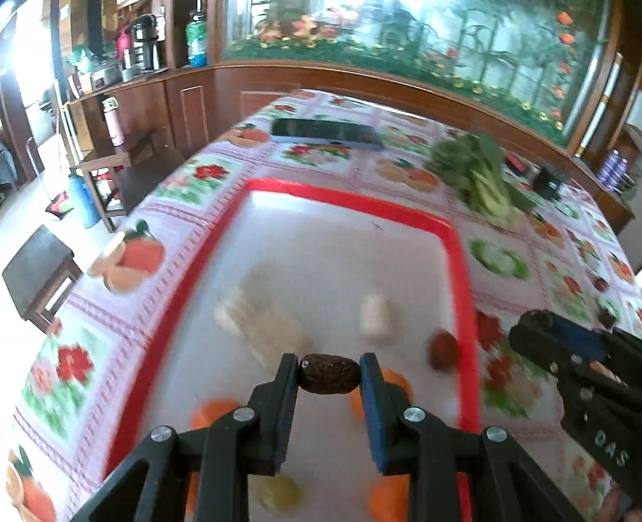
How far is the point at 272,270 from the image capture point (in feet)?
0.715

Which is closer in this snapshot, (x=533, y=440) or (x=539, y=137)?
(x=533, y=440)

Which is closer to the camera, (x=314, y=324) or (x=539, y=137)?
(x=314, y=324)

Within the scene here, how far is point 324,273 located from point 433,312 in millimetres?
94

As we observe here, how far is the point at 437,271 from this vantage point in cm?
23.6

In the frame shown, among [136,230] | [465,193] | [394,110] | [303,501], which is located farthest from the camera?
[394,110]

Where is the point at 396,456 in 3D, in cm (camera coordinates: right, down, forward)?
(2.0, 5.2, 5.9)

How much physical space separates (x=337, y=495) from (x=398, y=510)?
0.041 metres

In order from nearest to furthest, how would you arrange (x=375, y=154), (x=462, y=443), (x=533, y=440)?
(x=462, y=443) < (x=533, y=440) < (x=375, y=154)

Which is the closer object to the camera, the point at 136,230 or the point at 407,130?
the point at 136,230

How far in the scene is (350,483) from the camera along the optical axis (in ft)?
0.399

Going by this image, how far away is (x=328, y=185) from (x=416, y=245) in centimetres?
12.1

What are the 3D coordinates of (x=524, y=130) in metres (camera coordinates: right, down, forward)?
(0.931, -0.641, 0.928)

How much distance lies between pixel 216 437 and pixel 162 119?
1.462 metres

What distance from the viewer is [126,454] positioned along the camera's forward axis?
4.07 inches

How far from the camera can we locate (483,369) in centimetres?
17.9

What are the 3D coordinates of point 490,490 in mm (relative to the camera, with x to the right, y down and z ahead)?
(41, 54, 39)

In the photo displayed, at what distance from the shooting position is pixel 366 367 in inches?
4.06

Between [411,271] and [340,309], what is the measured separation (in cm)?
7.8

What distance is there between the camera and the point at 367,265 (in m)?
0.232

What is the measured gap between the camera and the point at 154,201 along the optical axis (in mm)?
253

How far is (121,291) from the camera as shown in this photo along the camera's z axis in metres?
0.183

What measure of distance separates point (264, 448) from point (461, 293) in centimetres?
18.4
